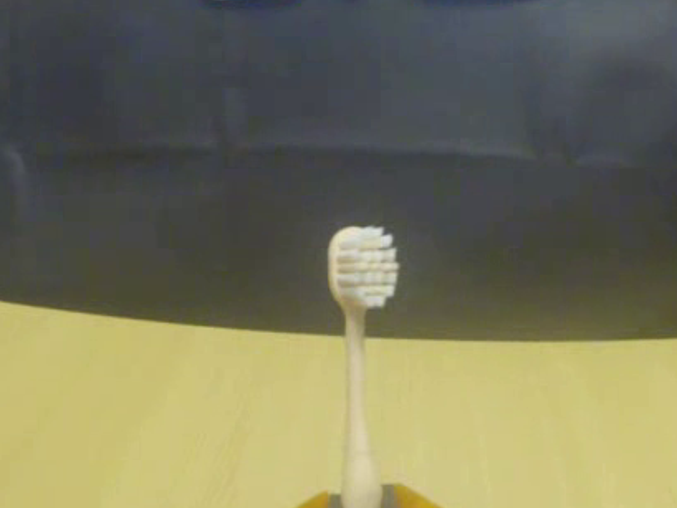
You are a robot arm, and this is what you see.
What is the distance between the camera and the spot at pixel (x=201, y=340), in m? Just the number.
0.495

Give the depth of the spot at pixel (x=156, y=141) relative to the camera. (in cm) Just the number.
51.9

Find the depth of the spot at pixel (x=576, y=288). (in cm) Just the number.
49.5

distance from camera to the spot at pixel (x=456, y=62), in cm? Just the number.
43.8

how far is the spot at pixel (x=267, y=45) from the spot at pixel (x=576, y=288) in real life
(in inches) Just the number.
15.4

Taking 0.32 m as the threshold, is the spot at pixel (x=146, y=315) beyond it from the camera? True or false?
True.

